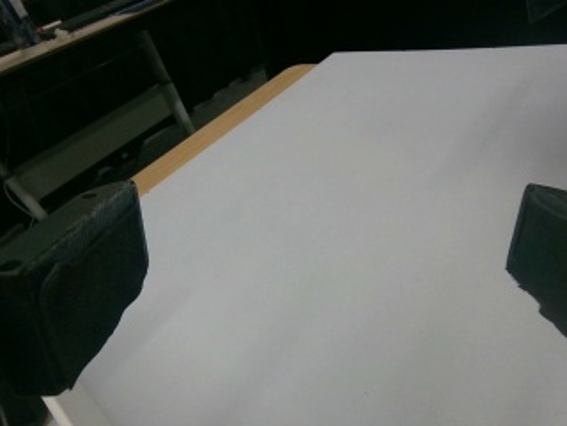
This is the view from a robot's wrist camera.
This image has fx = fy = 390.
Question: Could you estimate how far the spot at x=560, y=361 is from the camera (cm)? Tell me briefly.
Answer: In this image, the depth of the spot at x=560, y=361 is roughly 18.9 centimetres.

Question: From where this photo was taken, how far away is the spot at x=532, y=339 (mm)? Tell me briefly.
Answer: The spot at x=532, y=339 sits 201 millimetres from the camera.

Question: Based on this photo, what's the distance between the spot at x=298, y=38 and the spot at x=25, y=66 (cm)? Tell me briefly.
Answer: The spot at x=298, y=38 and the spot at x=25, y=66 are 85.8 centimetres apart.

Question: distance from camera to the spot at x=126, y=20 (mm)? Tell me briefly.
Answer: The distance from the camera to the spot at x=126, y=20 is 1077 millimetres.

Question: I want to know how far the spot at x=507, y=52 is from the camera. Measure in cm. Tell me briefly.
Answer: The spot at x=507, y=52 lies at roughly 48.7 centimetres from the camera.

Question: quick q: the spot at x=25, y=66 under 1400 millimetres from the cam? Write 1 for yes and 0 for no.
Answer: 1

